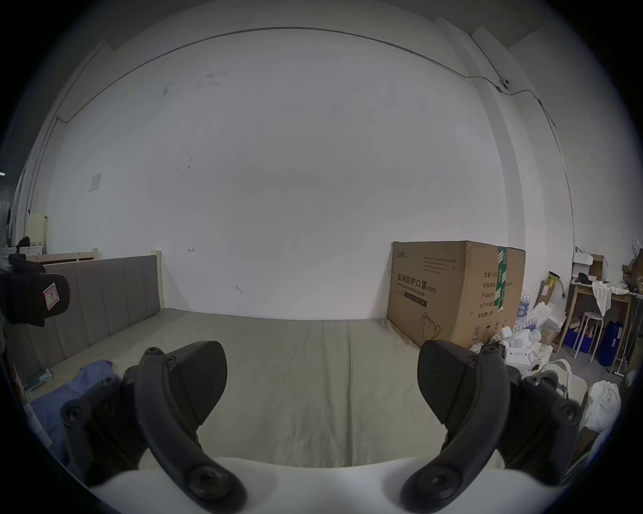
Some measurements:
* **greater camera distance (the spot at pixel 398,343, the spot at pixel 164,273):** the spot at pixel 164,273
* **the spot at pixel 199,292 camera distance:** 100.8 cm
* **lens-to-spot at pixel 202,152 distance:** 95.2 cm
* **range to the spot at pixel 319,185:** 104.8 cm
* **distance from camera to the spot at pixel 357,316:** 112.5 cm
